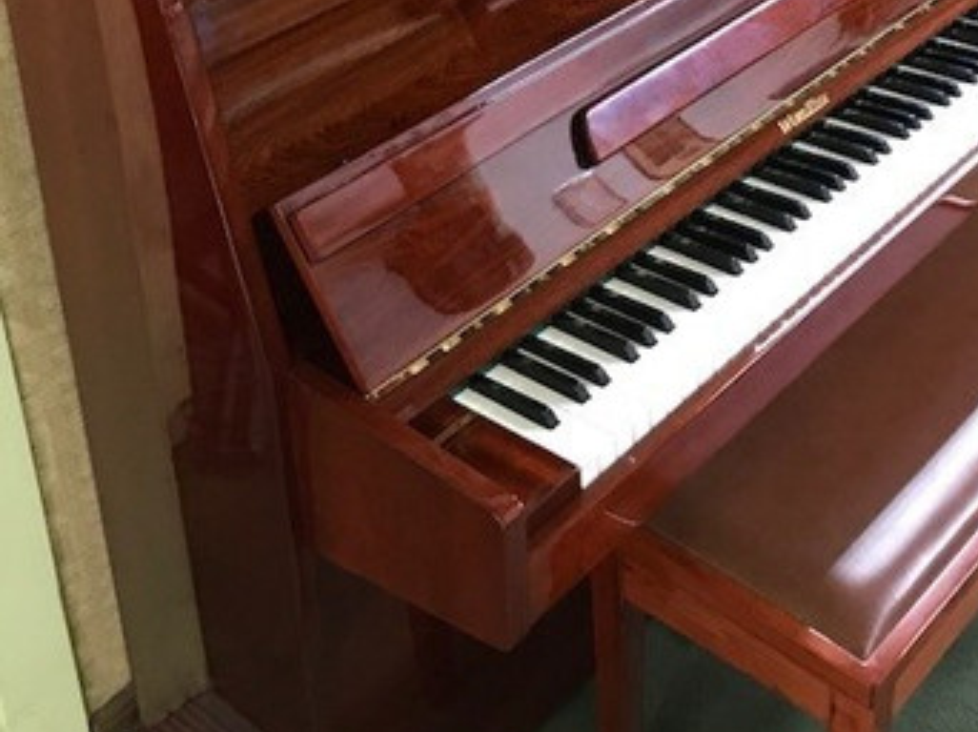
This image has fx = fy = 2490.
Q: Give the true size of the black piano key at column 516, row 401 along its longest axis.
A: 0.10 metres
